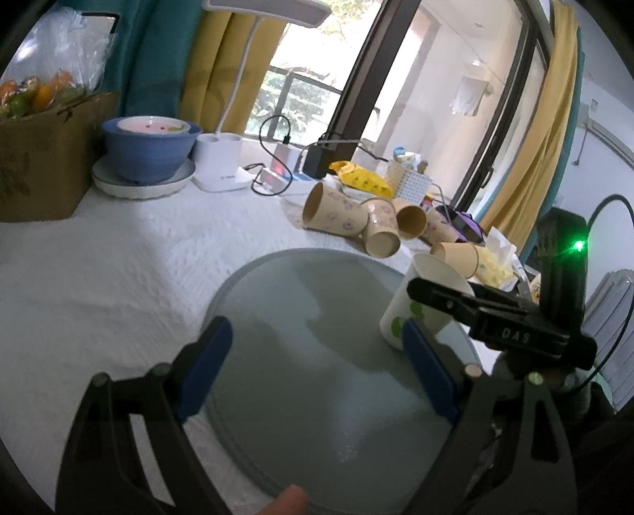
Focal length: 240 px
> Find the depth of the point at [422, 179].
21.8 inches.
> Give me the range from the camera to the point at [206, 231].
10.6 inches.
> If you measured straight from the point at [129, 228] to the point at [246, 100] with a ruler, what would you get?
11.5 inches.
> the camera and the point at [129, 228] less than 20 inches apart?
Yes.
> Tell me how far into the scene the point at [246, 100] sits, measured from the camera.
13.7 inches.
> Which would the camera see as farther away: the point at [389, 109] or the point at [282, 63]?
The point at [389, 109].
